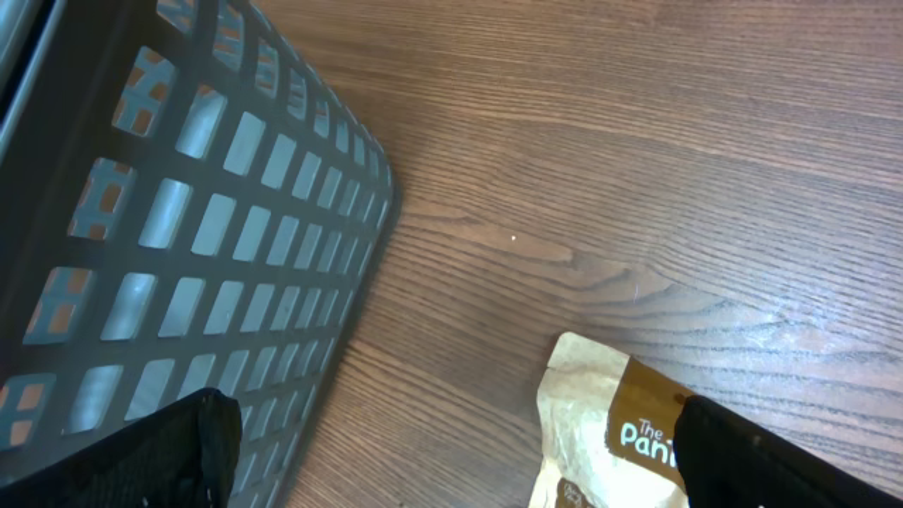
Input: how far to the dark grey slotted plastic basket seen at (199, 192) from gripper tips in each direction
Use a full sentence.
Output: Using the gripper's own axes, the move from the fingertips to the dark grey slotted plastic basket is 0.096 meters left, 0.017 meters up and 0.096 meters forward.
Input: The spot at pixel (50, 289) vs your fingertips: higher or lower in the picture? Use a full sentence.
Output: In the picture, the spot at pixel (50, 289) appears higher than the fingertips.
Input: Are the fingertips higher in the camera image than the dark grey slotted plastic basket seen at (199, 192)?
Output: No.
